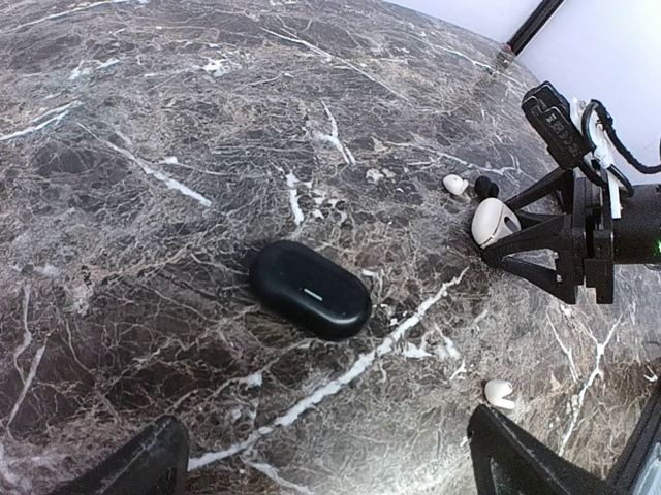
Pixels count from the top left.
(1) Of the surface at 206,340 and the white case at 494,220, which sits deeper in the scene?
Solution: the white case at 494,220
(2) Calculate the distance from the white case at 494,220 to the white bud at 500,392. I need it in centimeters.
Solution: 13.0 cm
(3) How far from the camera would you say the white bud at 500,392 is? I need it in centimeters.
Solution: 19.5 cm
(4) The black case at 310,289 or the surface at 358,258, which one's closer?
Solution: the black case at 310,289
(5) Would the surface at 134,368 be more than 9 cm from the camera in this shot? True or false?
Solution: true
